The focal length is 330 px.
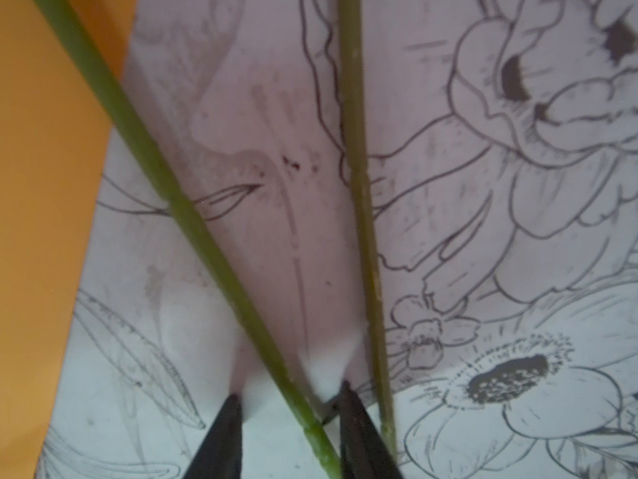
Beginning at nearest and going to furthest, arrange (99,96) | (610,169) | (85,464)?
(99,96)
(610,169)
(85,464)

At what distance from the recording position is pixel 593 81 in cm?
7.0

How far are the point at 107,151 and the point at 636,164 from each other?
4.40 inches

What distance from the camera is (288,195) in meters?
0.072

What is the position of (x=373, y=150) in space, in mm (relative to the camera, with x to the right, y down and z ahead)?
(11, -17, 70)

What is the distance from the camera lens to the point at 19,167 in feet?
0.203

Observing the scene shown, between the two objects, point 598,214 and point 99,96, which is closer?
point 99,96

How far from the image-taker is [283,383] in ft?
0.307

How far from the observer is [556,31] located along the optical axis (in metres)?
0.065

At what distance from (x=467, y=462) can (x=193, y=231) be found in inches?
4.40

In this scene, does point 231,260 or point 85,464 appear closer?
point 231,260

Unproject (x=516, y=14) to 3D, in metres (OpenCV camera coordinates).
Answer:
(0.035, -0.038, 0.063)

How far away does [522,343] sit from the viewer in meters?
0.098

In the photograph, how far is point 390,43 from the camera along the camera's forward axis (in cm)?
6.2

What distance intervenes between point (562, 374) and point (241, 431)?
3.61 inches

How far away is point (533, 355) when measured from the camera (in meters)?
0.100

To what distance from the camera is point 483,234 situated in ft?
0.267

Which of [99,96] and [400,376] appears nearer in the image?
[99,96]

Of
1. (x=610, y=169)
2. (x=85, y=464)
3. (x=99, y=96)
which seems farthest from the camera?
(x=85, y=464)

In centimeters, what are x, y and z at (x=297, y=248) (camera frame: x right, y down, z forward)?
(-0.5, 0.2, 7.8)

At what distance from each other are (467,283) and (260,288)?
5.1 cm

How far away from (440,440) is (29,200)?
127 mm

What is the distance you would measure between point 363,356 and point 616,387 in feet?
0.251
